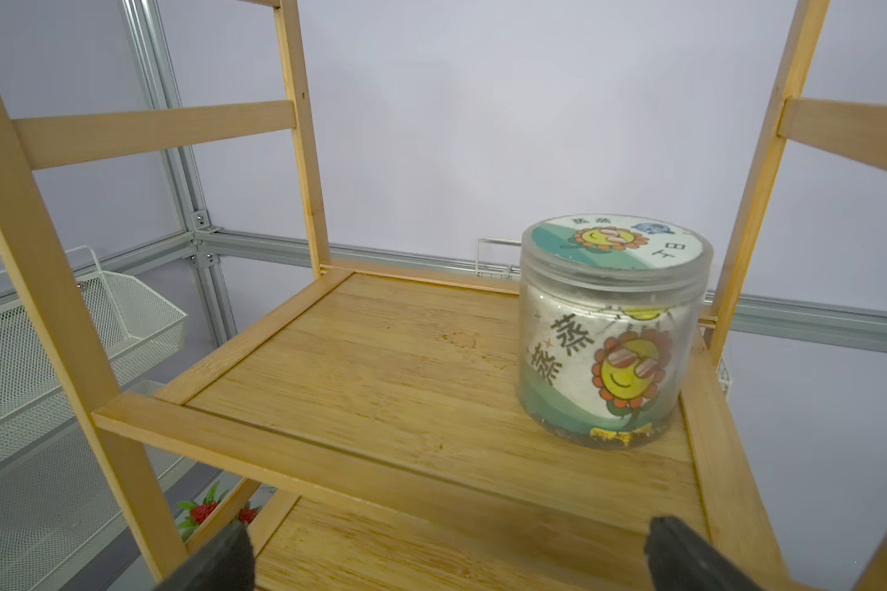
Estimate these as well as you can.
hand lined up w/ the cosmos-lidded container at 613,272 to within 1 in? Answer in JSON. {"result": false}
In the approach direction, what's the distance between the fingertips and the cosmos-lidded container at 613,272, in inches? Round it. Answer in JSON. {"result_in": 4}
